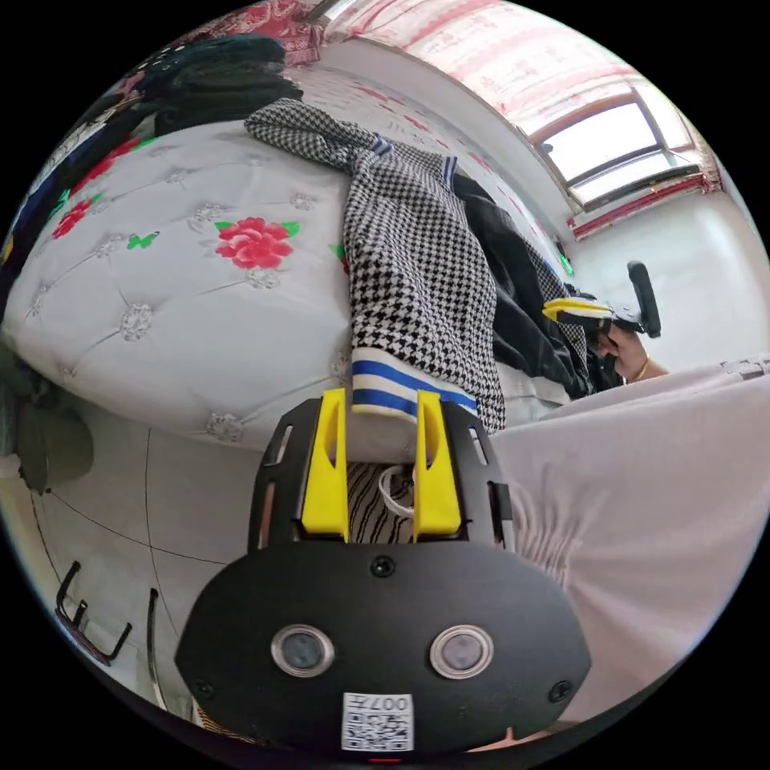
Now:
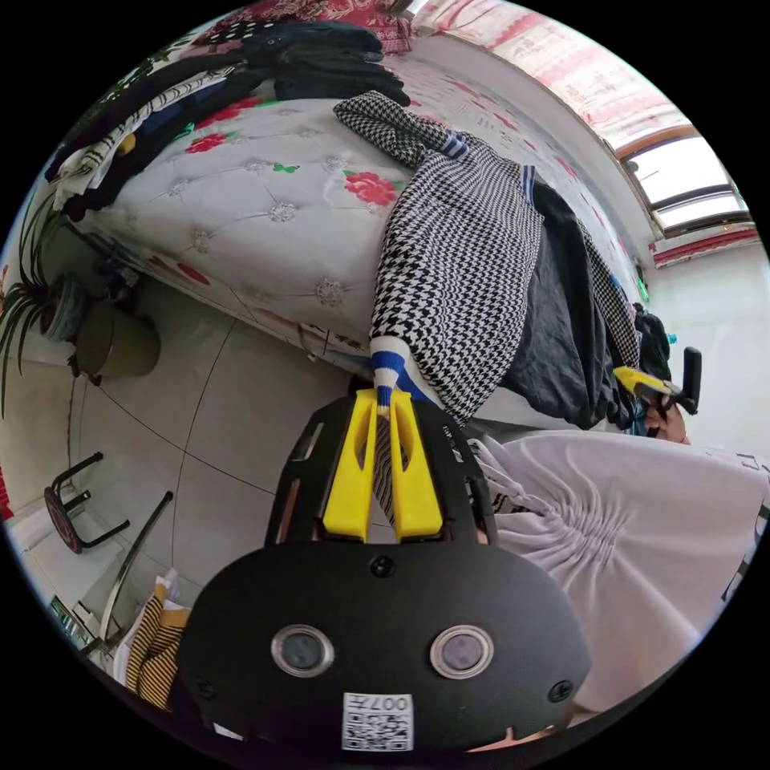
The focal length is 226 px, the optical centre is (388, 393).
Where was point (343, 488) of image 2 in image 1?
moved
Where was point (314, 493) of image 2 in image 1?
on the gripper
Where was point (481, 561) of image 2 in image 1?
on the gripper
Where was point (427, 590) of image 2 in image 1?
on the gripper
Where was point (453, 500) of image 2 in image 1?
on the gripper
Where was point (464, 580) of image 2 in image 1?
on the gripper
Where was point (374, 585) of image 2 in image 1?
on the gripper
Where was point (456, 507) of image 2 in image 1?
on the gripper
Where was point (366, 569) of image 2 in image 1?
on the gripper
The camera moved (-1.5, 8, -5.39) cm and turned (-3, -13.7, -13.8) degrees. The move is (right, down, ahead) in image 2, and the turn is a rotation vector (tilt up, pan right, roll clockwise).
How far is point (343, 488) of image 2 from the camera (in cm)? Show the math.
Same point in image 1: it moved, so can't triangulate
Depth ≈ 7.2 cm
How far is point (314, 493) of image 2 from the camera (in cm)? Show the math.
Same point in image 1: it moves with the camera, so can't triangulate
Depth ≈ 6.8 cm
